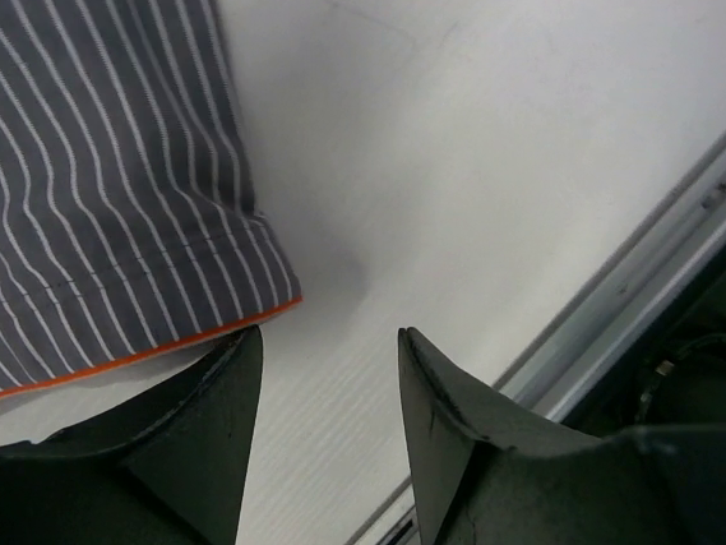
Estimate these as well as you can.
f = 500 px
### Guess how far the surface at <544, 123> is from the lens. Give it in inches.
It's 7.1 inches away.

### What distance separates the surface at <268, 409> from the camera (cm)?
Roughly 17.8 centimetres from the viewpoint.

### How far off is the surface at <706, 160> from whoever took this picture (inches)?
Its depth is about 8.5 inches.

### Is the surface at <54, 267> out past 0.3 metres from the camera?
Nope

